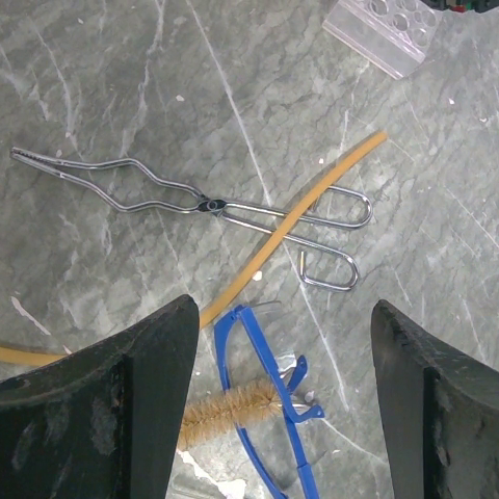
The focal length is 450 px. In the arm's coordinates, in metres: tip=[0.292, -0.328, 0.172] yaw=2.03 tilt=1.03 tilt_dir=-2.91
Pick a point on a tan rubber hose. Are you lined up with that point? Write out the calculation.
Tan rubber hose: at (4, 353)
Spot straight below the gripper: (212, 300)
Offset right in the picture ≈ -0.119 m
Offset up in the picture ≈ -0.031 m
Picture right, in the arm's axes = (cos(yaw), sin(yaw)) = (cos(2.03), sin(2.03)) = (-0.443, 0.896)
Picture up, in the arm's axes = (-sin(yaw), cos(yaw)) = (-0.896, -0.443)
Move = offset right * picture right + offset up * picture up = -0.119 * (-0.443, 0.896) + (-0.031) * (-0.896, -0.443) = (0.080, -0.093) m
New position = tip + move = (0.292, -0.328) + (0.080, -0.093) = (0.372, -0.421) m
Distance to move = sqrt(0.080^2 + (-0.093)^2) = 0.123 m
Lined up (within 0.02 m)? 0.123 >= 0.02, so no
